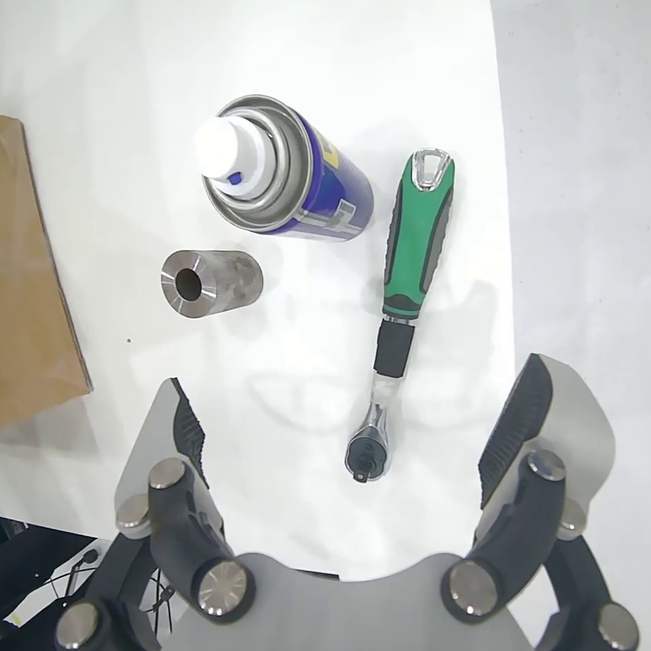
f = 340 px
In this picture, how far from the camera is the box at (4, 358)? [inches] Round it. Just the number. 10
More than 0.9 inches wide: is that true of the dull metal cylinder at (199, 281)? yep
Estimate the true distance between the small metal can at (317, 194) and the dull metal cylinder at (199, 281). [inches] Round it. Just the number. 4
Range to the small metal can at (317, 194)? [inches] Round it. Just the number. 5
